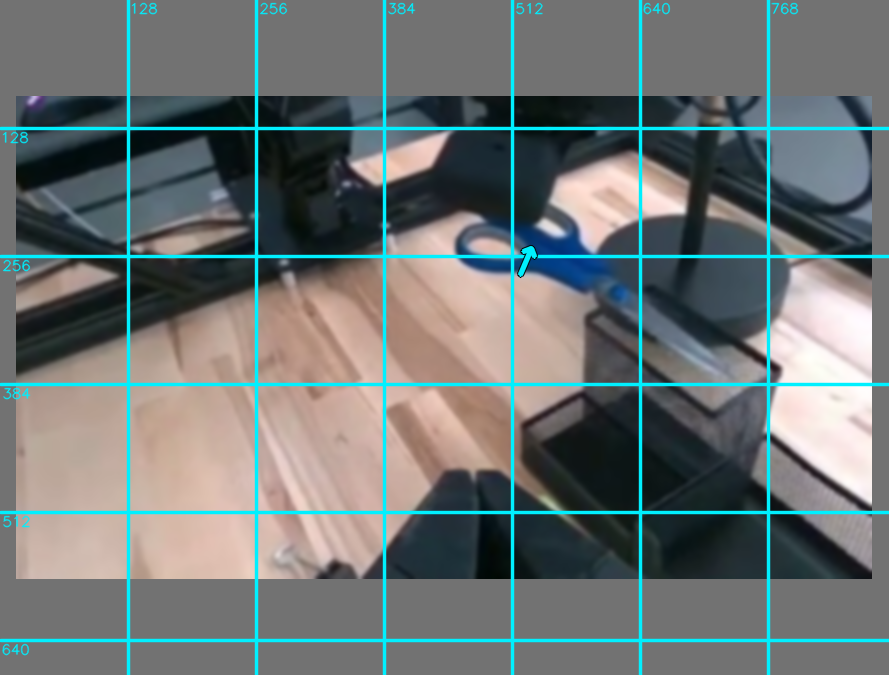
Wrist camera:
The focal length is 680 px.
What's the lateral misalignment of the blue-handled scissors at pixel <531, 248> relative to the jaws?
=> Right: 5.9 cm.
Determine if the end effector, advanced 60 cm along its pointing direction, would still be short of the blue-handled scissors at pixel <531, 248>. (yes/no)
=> No.
